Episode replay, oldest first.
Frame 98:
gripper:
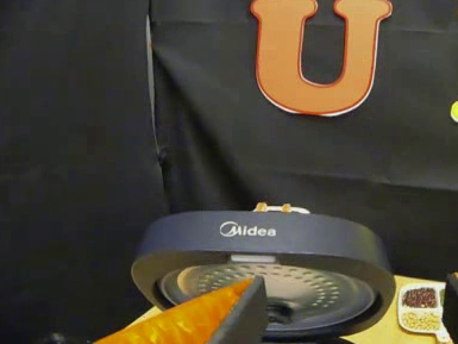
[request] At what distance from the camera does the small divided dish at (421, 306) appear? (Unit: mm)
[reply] 564 mm.
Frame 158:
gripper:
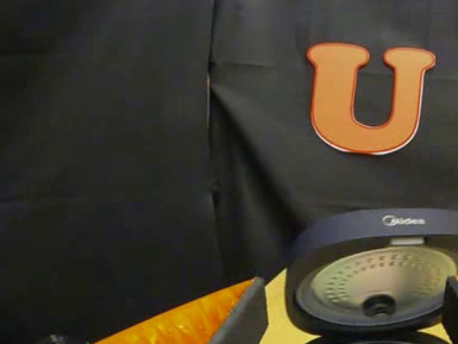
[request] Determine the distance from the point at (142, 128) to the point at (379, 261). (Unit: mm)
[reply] 671 mm.
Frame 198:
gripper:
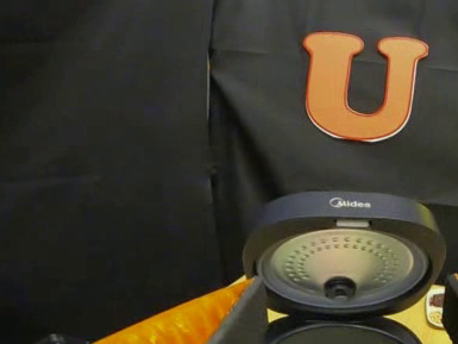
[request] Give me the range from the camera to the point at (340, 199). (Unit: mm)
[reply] 330 mm.
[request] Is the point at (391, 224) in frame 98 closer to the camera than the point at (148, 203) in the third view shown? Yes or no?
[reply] Yes.
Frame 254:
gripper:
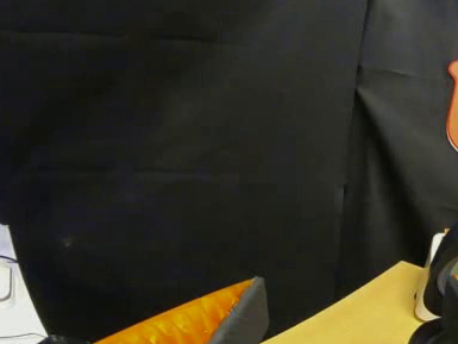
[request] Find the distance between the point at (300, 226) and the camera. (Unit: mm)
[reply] 1028 mm.
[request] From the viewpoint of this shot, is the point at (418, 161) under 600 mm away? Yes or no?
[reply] No.
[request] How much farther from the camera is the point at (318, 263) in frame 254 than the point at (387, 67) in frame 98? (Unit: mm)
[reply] 404 mm.
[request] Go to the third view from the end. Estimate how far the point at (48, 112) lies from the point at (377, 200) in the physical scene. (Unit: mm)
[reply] 772 mm.
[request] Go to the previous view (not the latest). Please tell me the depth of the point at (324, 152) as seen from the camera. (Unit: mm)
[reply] 922 mm.
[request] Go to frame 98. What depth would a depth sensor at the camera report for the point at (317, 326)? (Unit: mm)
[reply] 367 mm.
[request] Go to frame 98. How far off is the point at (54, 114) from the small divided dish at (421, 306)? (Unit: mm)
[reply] 838 mm.
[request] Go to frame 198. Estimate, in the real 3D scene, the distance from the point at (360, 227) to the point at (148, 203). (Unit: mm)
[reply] 724 mm.
